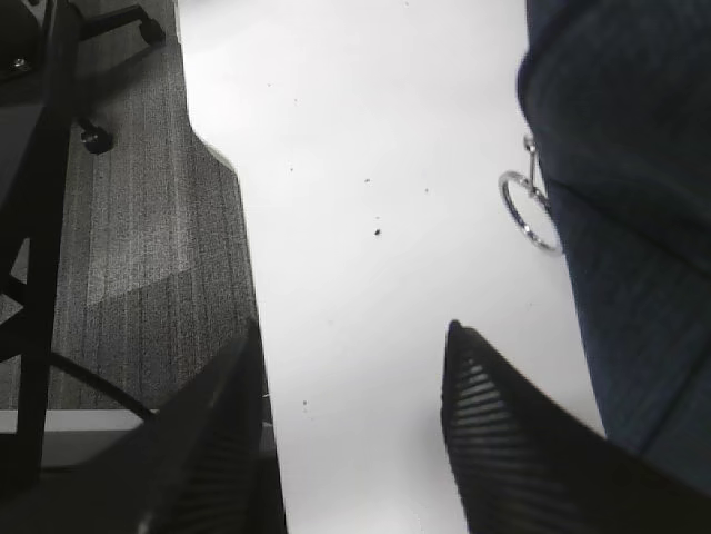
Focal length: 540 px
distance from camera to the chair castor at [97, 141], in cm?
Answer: 166.6
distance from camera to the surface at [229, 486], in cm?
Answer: 9.1
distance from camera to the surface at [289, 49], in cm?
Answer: 34.2
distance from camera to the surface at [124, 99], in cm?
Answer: 175.0
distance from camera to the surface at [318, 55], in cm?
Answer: 33.2
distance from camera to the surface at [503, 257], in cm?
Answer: 23.3
